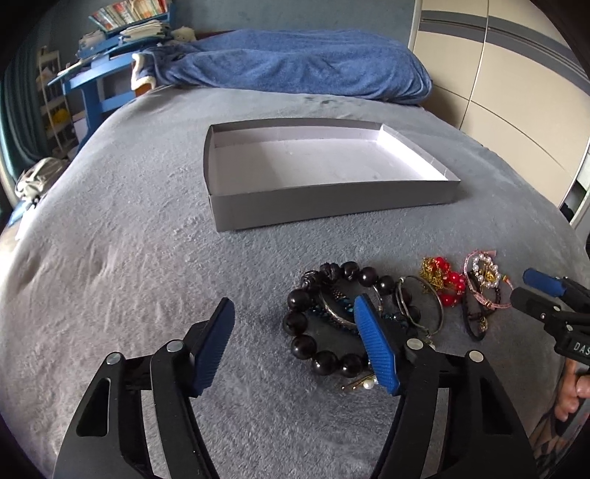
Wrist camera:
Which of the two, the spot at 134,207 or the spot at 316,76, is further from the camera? spot at 316,76
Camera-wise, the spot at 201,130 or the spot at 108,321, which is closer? spot at 108,321
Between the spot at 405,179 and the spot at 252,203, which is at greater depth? spot at 405,179
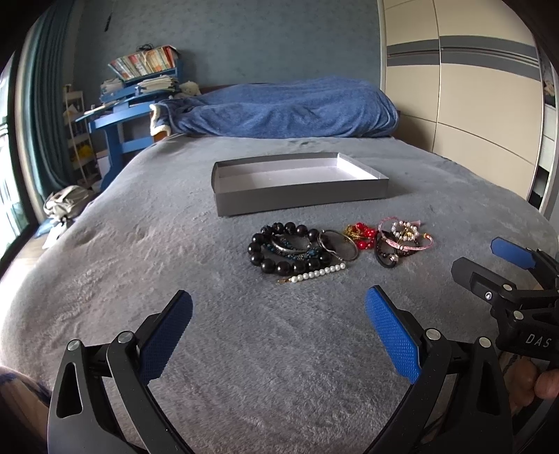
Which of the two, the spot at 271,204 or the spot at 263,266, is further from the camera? spot at 271,204
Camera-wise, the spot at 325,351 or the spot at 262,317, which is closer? spot at 325,351
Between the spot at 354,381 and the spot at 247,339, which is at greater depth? spot at 247,339
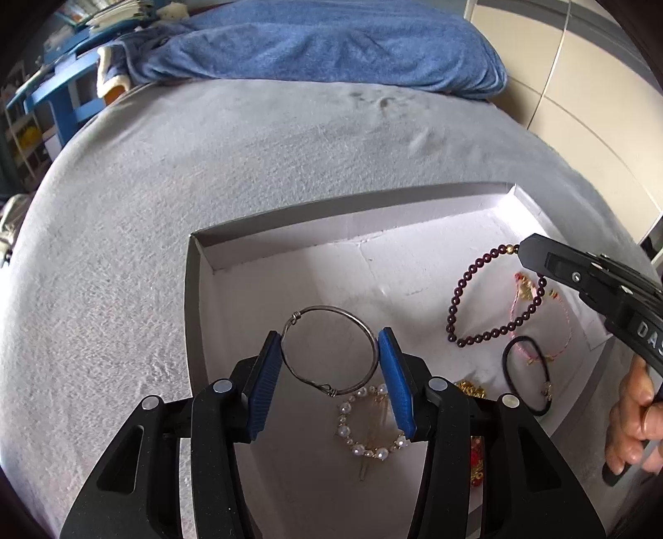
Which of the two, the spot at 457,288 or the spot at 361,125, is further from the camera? spot at 361,125
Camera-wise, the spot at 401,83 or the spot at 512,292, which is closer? spot at 512,292
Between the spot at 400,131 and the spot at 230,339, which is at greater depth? spot at 400,131
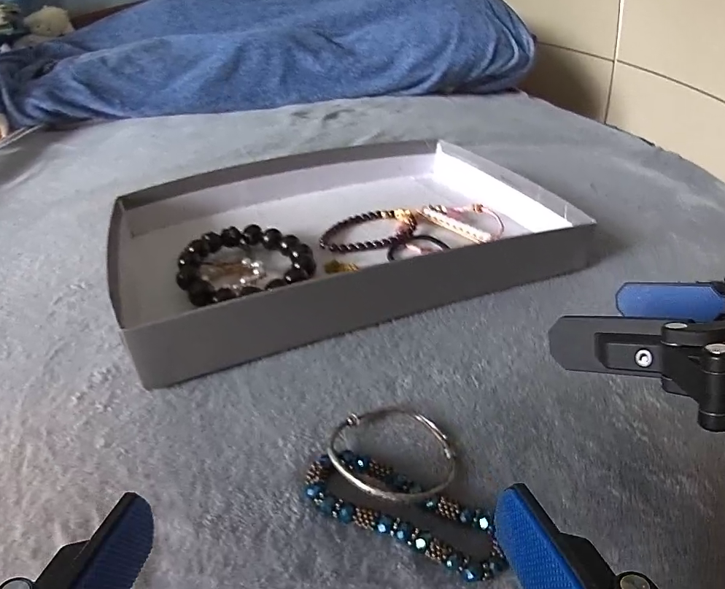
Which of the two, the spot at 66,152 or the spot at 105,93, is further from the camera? spot at 105,93
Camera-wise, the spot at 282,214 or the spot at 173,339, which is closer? spot at 173,339
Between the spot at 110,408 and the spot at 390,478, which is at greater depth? spot at 110,408
